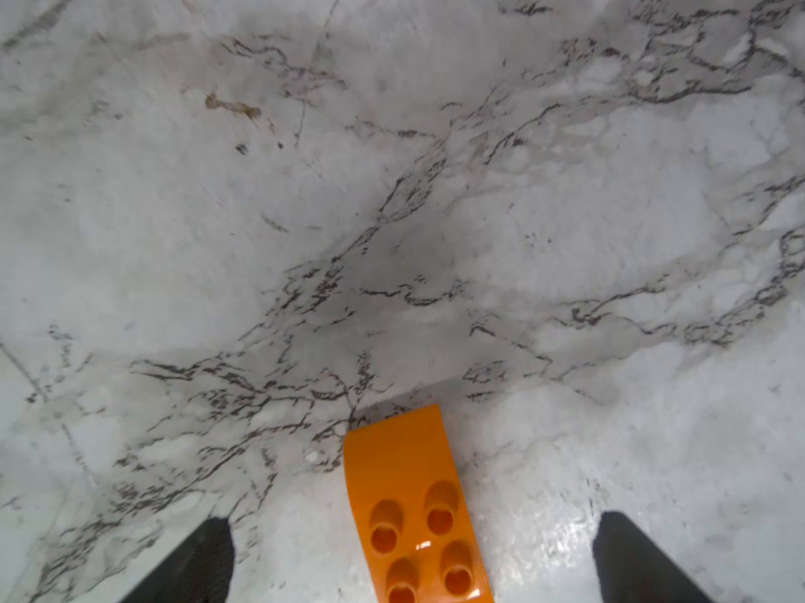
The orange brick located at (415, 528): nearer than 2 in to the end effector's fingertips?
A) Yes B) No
A) Yes
